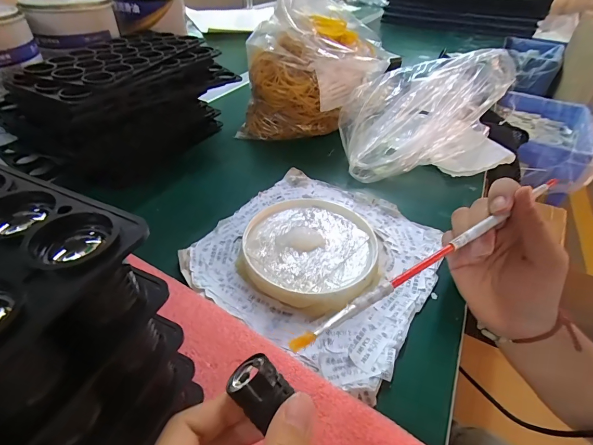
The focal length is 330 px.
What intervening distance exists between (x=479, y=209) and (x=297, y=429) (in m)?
0.20

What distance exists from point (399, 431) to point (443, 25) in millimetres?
1341

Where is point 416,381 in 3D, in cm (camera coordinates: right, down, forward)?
(8.3, 10.9, 22.7)

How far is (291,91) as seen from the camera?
1.382 ft

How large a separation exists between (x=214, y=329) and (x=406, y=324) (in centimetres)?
14.4

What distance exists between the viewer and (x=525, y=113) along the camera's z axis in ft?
4.88

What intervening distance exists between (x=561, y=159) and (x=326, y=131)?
1.08m

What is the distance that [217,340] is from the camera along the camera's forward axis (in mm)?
230

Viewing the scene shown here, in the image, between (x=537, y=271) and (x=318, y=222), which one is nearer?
(x=537, y=271)

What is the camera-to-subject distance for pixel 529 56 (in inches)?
81.61

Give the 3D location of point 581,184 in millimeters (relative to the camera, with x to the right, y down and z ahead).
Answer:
(986, -132, 1141)

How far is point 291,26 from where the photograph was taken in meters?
0.40

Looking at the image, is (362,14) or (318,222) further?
(362,14)

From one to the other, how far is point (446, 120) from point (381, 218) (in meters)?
0.17

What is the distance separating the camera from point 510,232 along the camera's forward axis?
0.805 ft

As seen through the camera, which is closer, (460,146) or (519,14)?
(460,146)

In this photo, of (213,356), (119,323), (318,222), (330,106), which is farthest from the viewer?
(330,106)

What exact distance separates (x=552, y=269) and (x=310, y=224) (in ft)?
0.62

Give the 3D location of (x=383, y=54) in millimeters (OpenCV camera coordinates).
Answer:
(130, -253, 497)

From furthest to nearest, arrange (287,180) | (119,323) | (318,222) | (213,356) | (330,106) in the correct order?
(330,106) > (287,180) > (318,222) > (213,356) > (119,323)

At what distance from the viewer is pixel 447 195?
0.40m

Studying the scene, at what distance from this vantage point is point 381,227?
0.34 metres

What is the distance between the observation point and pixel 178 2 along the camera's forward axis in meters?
0.52
